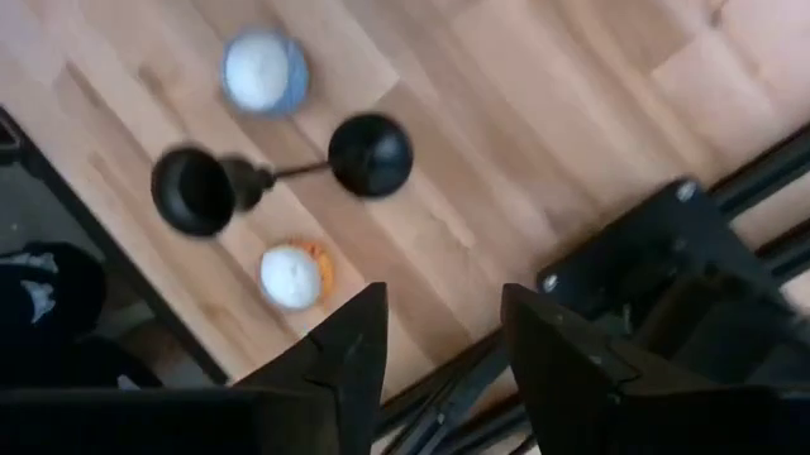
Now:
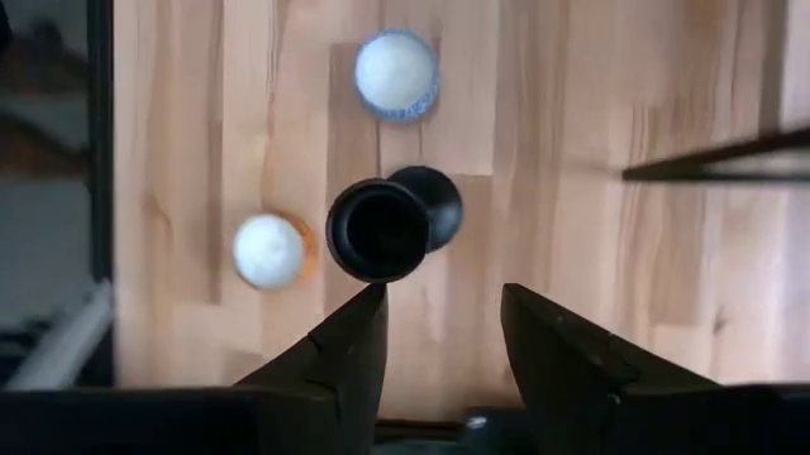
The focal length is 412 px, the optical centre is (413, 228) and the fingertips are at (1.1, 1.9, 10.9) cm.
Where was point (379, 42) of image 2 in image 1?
[232, 61]
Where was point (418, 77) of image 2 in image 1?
[275, 58]
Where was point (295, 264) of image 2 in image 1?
[315, 271]
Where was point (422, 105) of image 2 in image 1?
[296, 76]
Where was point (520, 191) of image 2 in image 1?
[432, 69]
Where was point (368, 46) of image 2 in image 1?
[227, 70]
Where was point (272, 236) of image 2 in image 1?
[285, 264]
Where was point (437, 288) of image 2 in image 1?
[439, 204]
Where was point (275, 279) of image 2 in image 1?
[311, 292]
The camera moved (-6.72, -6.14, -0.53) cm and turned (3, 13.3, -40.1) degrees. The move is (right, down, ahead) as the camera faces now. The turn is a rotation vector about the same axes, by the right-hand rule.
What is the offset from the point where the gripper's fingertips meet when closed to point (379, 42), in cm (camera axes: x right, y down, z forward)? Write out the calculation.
Same point in image 1: (232, 61)
Lens distortion: small
Without the rotation = (232, 61) rotated by (-3, -13.3, 40.1) degrees = (282, -45)
Parallax in x = 282 − 379 = -97 px
Pixels from centre = 282 − 413 = -131 px
Depth = (focal length × move right − pixels from centre × move ahead) ÷ parallax = (412 × (-6.72) − (-131) × (-0.53)) ÷ (-97) = (-2768.64 − 69.43) ÷ (-97) = -2838.07 ÷ (-97) = 29.3 cm
Right of the camera ≈ -2.5 cm
Down from the camera ≈ -13.4 cm
From the fingertips = (right, down, depth) − fingertips = (-2.5, -13.4, 29.3) − (1.1, 1.9, 10.9) = (-3.6, -15.3, 18.4) cm
Between the fingers? no
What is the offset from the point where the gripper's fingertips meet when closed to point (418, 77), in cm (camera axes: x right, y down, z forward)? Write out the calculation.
Same point in image 1: (275, 58)
Lens distortion: small
Without the rotation = (275, 58) rotated by (-3, -13.3, 40.1) degrees = (320, -13)
Parallax in x = 320 − 418 = -98 px
Pixels from centre = 320 − 413 = -93 px
Depth = (focal length × move right − pixels from centre × move ahead) ÷ parallax = (412 × (-6.72) − (-93) × (-0.53)) ÷ (-98) = (-2768.64 − 49.29) ÷ (-98) = -2817.93 ÷ (-98) = 28.8 cm
Right of the camera = (x − centre x) × depth ÷ focal length = (418 − 413) × 28.8 ÷ 412 = 0.3 cm
Down from the camera = (y − centre y) × depth ÷ focal length = (77 − 228) × 28.8 ÷ 412 = -10.6 cm
From the fingertips = (right, down, depth) − fingertips = (0.3, -10.6, 28.8) − (1.1, 1.9, 10.9) = (-0.8, -12.5, 17.9) cm
Between the fingers? no
